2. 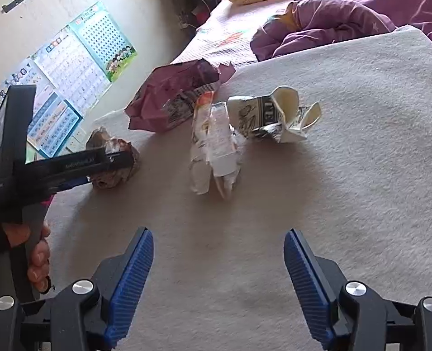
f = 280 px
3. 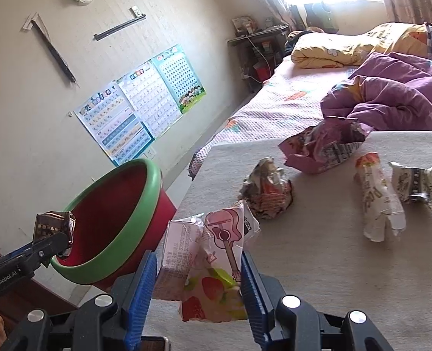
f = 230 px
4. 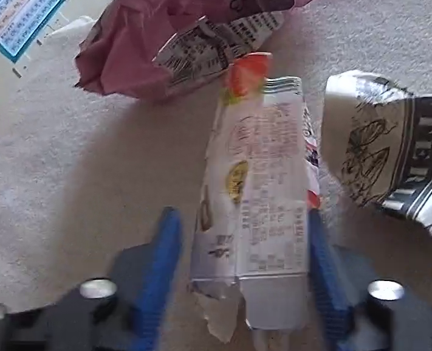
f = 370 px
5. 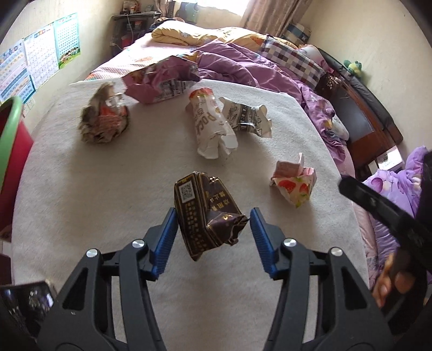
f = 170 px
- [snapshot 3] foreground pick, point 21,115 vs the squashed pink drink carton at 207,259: The squashed pink drink carton at 207,259
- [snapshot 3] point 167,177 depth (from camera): 196.3 centimetres
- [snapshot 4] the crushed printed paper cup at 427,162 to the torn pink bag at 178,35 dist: 13.1 centimetres
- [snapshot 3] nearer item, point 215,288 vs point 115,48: Point 215,288
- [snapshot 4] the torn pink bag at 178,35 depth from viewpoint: 17.9 centimetres
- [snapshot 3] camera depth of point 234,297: 10.3 centimetres
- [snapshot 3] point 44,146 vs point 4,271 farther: Point 44,146
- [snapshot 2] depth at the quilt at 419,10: 60.8 centimetres
